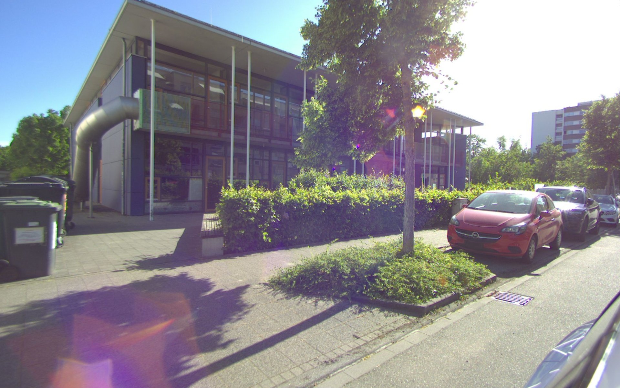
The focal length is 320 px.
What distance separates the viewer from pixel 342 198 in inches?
335

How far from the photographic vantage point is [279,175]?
18.4 metres

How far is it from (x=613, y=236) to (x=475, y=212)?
7.58m

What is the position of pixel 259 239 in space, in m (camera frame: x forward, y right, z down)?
(6.84, -0.99, 1.02)

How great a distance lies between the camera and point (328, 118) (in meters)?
6.40

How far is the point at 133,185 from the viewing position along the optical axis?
40.6ft

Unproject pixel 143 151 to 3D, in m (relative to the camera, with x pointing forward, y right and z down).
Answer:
(12.57, -6.37, -1.48)

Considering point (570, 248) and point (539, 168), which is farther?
point (539, 168)

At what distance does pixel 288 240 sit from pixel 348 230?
1.73 meters

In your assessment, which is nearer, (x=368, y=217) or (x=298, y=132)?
(x=298, y=132)

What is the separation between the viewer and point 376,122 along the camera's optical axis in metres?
6.42

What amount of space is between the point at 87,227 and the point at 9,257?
5.33m

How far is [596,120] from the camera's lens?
19.9 m

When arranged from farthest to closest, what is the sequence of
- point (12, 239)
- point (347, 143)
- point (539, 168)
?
point (539, 168)
point (347, 143)
point (12, 239)

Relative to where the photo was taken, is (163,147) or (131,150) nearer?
(131,150)

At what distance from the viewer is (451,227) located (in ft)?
24.4

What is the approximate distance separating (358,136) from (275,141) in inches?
367

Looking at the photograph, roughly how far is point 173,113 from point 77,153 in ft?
12.6

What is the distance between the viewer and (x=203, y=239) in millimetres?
6051

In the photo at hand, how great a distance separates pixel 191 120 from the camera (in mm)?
12747

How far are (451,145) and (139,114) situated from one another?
22.6 m

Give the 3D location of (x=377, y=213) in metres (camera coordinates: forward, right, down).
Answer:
(9.52, 2.14, 0.67)

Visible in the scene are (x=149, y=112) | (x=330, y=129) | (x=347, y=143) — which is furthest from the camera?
(x=149, y=112)
